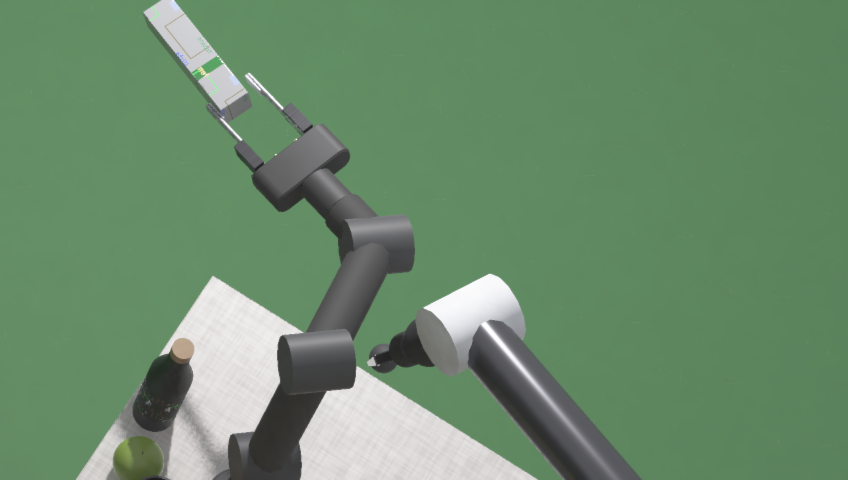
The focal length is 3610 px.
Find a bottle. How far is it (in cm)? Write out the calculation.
Position in the image: (164, 387)
Edge pixels: (147, 374), (186, 394)
Size in the image = √((186 - 147)² + (394 - 374)²) = 44 px
Actual size ≈ 5.9 cm
Distance = focal length × actual size / size in the image = 3610 × 5.9 / 44 = 484.1 cm
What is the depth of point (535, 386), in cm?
445.9
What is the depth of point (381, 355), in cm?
470.6
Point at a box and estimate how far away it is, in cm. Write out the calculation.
Position in the image: (197, 59)
Edge pixels: (183, 70), (211, 48)
Size in the image = √((211 - 183)² + (70 - 48)²) = 36 px
Actual size ≈ 4.8 cm
Distance = focal length × actual size / size in the image = 3610 × 4.8 / 36 = 481.3 cm
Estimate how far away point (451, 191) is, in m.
6.22
